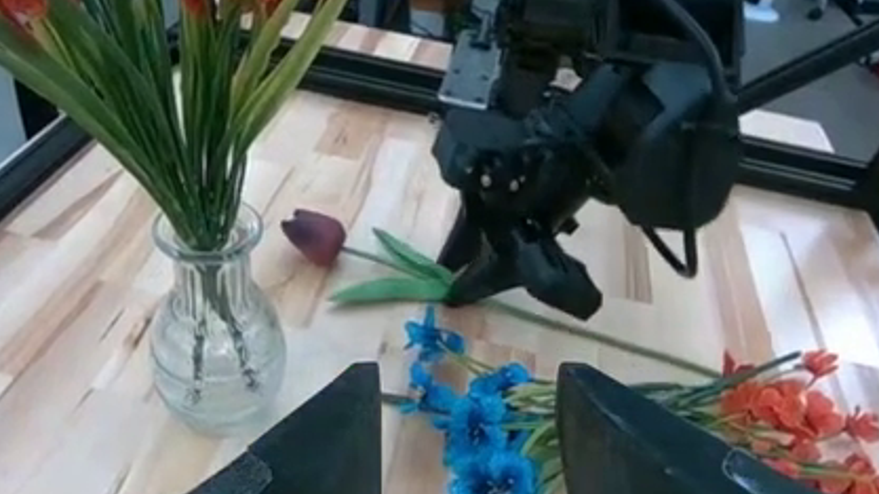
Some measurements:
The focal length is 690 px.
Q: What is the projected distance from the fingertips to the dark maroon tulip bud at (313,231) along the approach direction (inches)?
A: roughly 15.2 inches
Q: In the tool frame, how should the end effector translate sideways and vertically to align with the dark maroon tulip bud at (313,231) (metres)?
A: 0.080 metres left / 0.083 metres down
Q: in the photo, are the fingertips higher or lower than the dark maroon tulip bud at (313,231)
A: lower
